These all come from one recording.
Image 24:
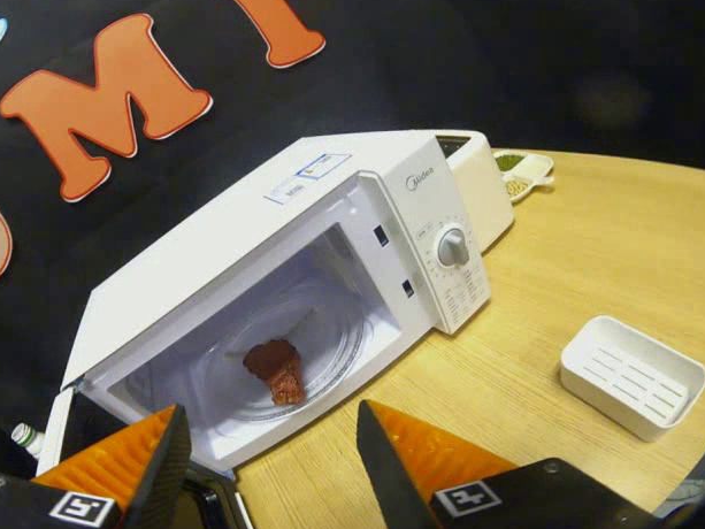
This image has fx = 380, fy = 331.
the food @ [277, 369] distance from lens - 42.4 centimetres
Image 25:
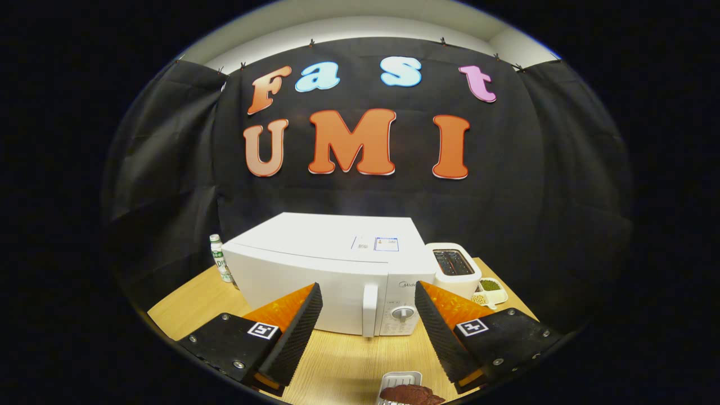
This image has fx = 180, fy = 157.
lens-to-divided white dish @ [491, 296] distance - 37.9 centimetres
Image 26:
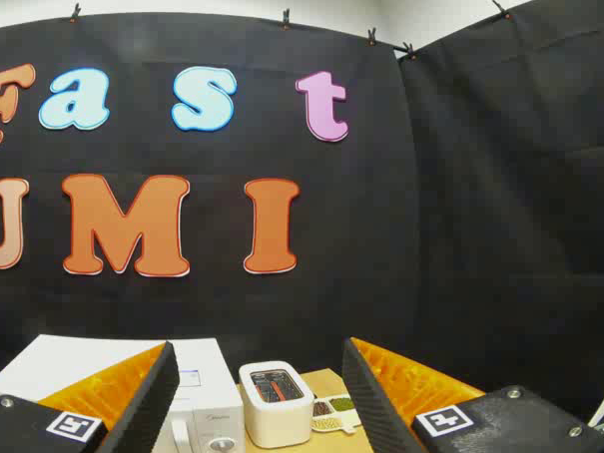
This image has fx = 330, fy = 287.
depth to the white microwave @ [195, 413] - 35.5 centimetres
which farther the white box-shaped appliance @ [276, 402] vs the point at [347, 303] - the point at [347, 303]
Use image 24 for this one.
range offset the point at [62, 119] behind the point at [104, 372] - 23.5 centimetres
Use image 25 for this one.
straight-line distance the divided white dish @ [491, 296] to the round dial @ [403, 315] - 31.7 centimetres
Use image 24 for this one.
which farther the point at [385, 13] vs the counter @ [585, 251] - the point at [385, 13]
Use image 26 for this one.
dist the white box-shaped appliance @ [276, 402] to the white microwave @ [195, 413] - 18.1 centimetres
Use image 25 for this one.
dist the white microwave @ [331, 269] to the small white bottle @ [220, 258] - 46.6 centimetres
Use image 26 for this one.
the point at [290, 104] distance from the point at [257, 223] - 41.1 centimetres
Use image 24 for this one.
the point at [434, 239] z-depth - 35.1 centimetres
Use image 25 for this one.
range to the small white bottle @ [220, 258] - 44.0 centimetres
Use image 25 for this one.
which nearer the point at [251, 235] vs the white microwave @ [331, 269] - the white microwave @ [331, 269]
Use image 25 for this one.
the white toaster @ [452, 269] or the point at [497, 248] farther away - the point at [497, 248]
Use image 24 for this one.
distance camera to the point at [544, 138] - 95.4 centimetres
